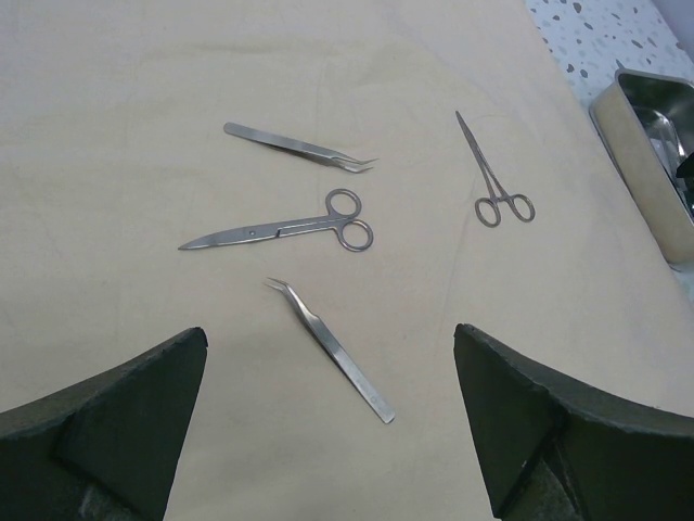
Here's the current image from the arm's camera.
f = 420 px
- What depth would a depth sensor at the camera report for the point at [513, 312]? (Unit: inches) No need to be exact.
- 13 inches
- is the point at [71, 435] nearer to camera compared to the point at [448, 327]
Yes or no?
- yes
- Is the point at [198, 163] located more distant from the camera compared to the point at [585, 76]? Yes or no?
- no
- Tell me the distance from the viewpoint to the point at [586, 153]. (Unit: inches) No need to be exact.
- 18 inches
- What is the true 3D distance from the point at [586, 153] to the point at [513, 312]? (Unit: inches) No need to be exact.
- 9 inches
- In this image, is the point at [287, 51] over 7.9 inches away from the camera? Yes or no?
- yes
